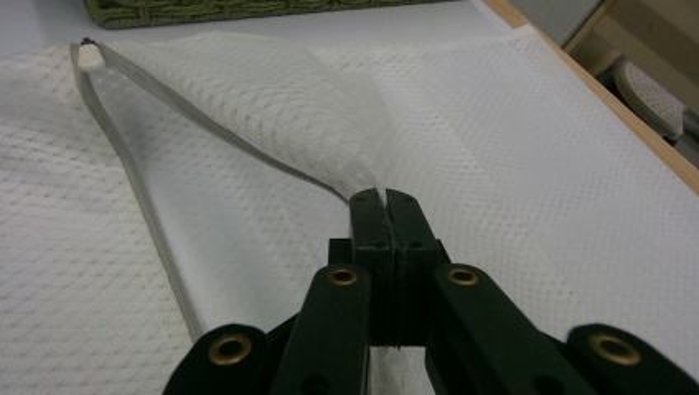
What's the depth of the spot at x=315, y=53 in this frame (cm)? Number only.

28.4

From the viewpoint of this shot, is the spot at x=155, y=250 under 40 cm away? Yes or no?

yes

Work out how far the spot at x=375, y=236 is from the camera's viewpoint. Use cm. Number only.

8.6

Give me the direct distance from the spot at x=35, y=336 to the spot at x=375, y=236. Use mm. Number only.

151

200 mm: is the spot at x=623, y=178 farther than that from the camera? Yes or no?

yes

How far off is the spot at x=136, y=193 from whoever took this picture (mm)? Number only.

186

